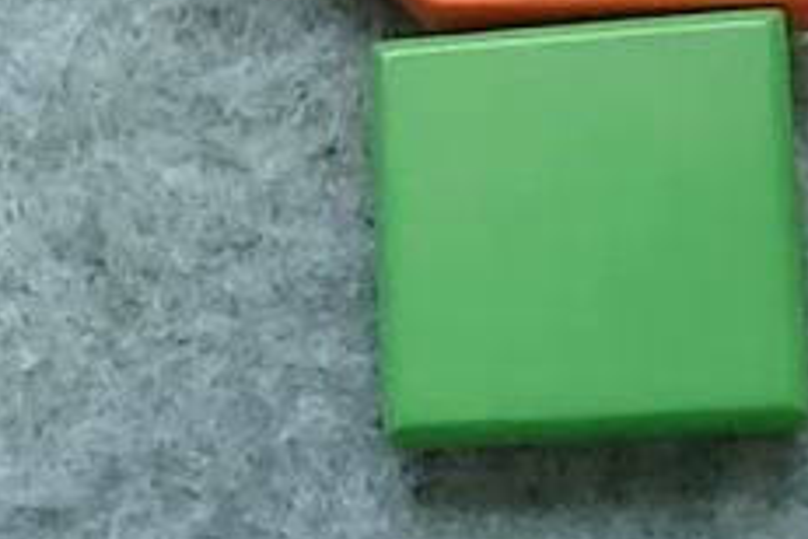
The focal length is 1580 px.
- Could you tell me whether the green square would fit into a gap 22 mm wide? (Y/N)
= N
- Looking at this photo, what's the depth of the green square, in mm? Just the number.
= 130
